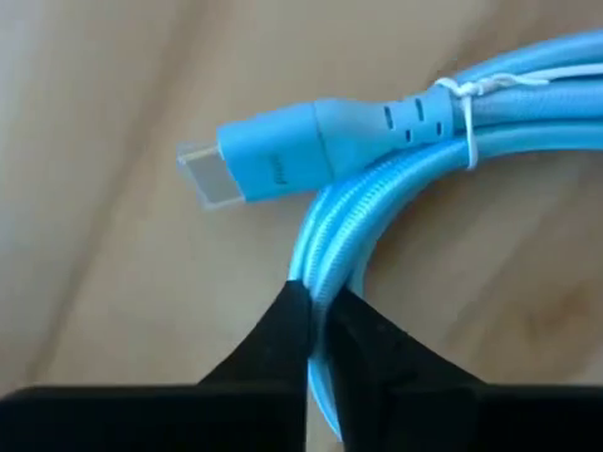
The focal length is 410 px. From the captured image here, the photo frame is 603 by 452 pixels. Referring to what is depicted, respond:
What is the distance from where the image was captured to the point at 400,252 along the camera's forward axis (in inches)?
4.49

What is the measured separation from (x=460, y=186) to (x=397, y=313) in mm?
41

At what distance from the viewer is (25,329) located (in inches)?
5.05

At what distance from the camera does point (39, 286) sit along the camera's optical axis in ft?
0.400

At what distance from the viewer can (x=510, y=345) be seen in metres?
0.126

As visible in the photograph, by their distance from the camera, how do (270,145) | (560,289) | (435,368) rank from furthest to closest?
(560,289) > (270,145) > (435,368)

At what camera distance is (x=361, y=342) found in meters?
0.073

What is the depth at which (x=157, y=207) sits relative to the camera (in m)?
0.111

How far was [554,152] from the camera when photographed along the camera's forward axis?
10.3 centimetres

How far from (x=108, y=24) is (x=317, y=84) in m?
0.051

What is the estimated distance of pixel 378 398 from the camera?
6.1 centimetres

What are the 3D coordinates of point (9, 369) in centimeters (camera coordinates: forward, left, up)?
(13.5, 10.2, -5.0)

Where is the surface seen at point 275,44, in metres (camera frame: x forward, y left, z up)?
(0.095, 0.006, 0.042)

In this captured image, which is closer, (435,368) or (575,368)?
(435,368)

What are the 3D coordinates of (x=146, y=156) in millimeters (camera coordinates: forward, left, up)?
(106, 41, 18)

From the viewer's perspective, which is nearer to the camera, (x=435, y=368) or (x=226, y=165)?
(x=435, y=368)

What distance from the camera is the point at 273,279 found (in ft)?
0.389

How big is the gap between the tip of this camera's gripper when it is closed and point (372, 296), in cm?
1.9

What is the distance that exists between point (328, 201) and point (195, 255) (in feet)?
0.142

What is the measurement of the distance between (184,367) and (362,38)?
111mm

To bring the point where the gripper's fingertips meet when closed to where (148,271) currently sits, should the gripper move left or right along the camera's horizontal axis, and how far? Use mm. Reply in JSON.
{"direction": "left", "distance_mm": 50}

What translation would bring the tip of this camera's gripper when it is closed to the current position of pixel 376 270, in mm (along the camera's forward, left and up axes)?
(6, -17, 8)

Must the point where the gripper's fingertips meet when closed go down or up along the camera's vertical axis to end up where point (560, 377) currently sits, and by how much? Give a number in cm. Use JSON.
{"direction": "down", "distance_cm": 2.7}

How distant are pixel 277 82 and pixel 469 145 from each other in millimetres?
46

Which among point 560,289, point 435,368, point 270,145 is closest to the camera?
point 435,368

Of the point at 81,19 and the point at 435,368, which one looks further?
the point at 81,19

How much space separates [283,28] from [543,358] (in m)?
0.121
